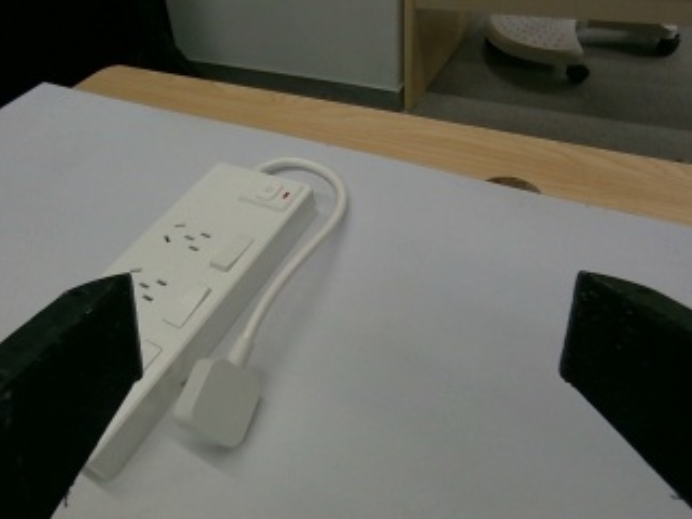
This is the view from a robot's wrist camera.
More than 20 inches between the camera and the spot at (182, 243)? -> No.
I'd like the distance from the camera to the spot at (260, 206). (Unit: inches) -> It's roughly 12.5 inches from the lens.
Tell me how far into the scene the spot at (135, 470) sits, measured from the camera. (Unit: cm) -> That's 22.7 centimetres.
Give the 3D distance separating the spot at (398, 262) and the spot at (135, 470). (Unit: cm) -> About 19.2 centimetres apart.
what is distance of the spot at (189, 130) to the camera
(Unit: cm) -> The camera is 44.2 centimetres from the spot at (189, 130).
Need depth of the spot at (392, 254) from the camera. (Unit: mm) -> Estimated at 313 millimetres.
